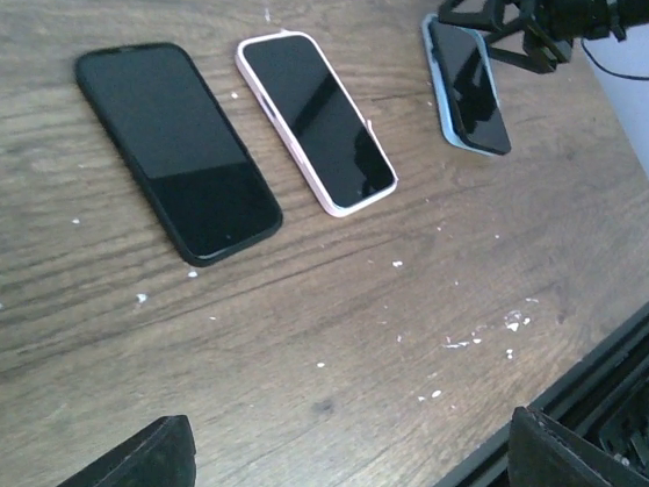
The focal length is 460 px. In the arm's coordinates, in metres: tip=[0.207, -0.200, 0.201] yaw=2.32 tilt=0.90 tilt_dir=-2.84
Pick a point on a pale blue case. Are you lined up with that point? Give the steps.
Pale blue case: at (438, 81)
Where the gripper would land if lowered vertically: (185, 442)
Error right in the picture ≈ 0.202 m
Error up in the picture ≈ 0.334 m
Picture right, in the arm's axes = (cos(yaw), sin(yaw)) = (cos(2.32), sin(2.32)) = (-0.681, 0.732)
Picture up, in the arm's axes = (-sin(yaw), cos(yaw)) = (-0.732, -0.681)
Move = error right × picture right + error up × picture up = 0.202 × (-0.681, 0.732) + 0.334 × (-0.732, -0.681) = (-0.382, -0.080) m
Target = tip + move = (0.207, -0.200) + (-0.382, -0.080) = (-0.175, -0.280) m
Length of the move = √((-0.382)² + (-0.080)²) = 0.390 m
Lined up (within 0.02 m)? 0.390 ≥ 0.02, so no
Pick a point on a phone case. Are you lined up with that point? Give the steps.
Phone case: at (267, 105)
Where the gripper would land if lowered vertically: (185, 442)
Error right in the picture ≈ 0.030 m
Error up in the picture ≈ 0.234 m
Picture right, in the arm's axes = (cos(yaw), sin(yaw)) = (cos(2.32), sin(2.32)) = (-0.681, 0.732)
Picture up, in the arm's axes = (-sin(yaw), cos(yaw)) = (-0.732, -0.681)
Move = error right × picture right + error up × picture up = 0.030 × (-0.681, 0.732) + 0.234 × (-0.732, -0.681) = (-0.192, -0.137) m
Target = tip + move = (0.207, -0.200) + (-0.192, -0.137) = (0.015, -0.337) m
Length of the move = √((-0.192)² + (-0.137)²) = 0.236 m
Lined up (within 0.02 m)? 0.236 ≥ 0.02, so no
